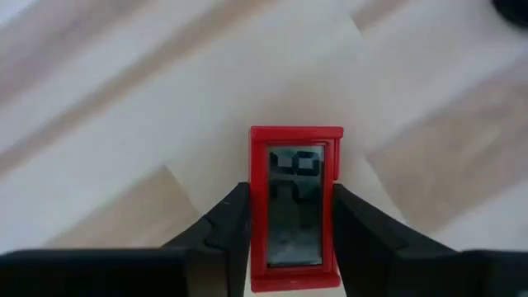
What planar nudge makes the fingers point straight at the red timer in inches? Answer: Right 0.0 in, up 0.7 in
